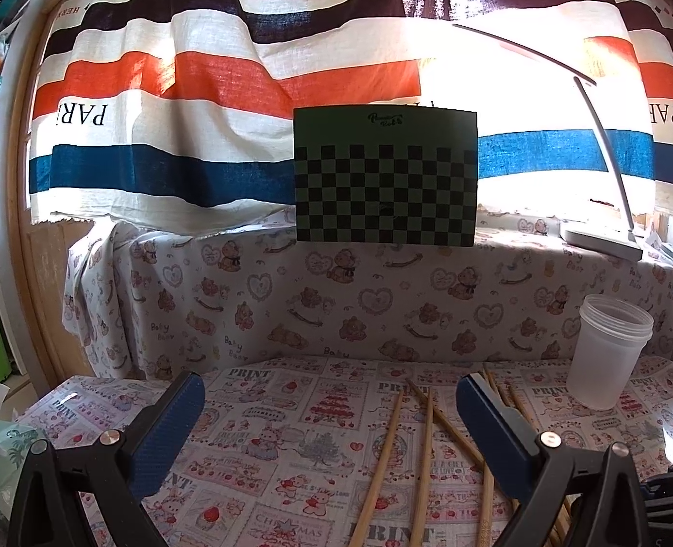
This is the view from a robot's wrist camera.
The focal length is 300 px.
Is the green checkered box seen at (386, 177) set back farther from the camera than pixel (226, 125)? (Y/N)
N

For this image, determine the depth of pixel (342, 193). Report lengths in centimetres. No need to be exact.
~27 cm

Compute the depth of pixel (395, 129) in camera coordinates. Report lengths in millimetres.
~243 mm

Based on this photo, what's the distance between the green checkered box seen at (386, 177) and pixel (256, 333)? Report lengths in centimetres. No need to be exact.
~23 cm

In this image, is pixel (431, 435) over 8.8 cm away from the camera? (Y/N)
Y

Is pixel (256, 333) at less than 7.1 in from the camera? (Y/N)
N

